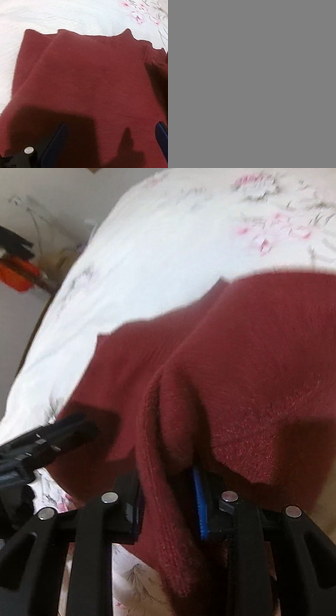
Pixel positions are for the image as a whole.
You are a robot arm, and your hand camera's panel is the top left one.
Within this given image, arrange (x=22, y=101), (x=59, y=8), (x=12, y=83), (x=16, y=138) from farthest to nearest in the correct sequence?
(x=59, y=8), (x=12, y=83), (x=22, y=101), (x=16, y=138)

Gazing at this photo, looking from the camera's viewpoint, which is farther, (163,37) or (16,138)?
(163,37)

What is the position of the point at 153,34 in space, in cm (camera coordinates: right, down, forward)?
(19.6, -14.8, 33.3)

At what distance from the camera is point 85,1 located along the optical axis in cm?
31.0

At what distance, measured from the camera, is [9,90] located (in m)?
0.161

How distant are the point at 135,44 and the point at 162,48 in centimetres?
9.3

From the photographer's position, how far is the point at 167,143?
0.070m

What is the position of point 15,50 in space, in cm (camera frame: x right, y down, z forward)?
(-11.2, -5.3, 18.8)

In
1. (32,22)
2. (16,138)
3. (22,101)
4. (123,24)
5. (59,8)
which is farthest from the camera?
(123,24)

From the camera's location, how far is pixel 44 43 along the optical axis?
0.635ft

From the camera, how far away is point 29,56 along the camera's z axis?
0.598 feet

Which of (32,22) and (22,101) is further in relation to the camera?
(32,22)

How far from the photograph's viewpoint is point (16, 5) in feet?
0.784

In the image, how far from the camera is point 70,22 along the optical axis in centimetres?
25.9

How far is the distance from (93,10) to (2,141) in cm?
32.1

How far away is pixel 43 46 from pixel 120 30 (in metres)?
0.194

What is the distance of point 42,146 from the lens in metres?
0.079

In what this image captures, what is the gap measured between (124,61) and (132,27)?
14.3 cm

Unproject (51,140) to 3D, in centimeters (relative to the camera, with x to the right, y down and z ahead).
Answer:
(-2.4, 3.8, 8.4)

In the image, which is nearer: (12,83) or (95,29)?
(12,83)

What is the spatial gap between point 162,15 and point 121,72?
39.0 centimetres

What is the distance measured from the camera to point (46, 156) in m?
0.070
